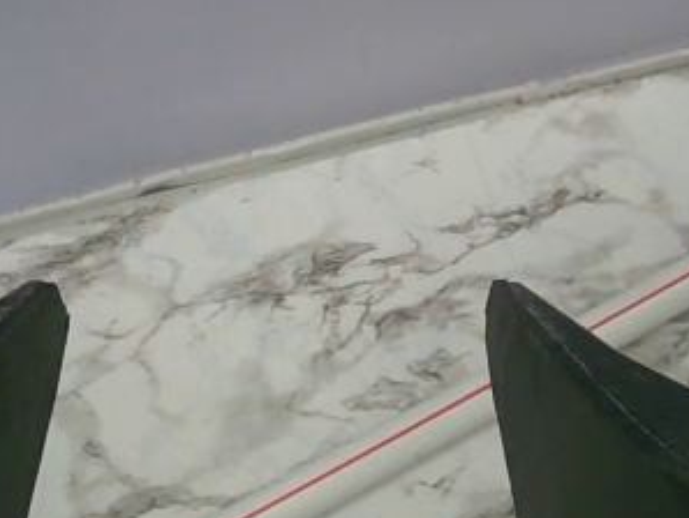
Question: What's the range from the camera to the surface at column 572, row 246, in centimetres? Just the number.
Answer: 54.2

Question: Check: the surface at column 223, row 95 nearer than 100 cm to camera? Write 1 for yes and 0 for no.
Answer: 1

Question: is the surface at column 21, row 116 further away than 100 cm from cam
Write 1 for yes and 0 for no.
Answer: 0

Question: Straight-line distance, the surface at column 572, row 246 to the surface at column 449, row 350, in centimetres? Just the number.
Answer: 9.7

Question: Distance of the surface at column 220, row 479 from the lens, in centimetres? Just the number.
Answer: 50.9

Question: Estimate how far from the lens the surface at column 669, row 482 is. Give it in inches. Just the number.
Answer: 3.0

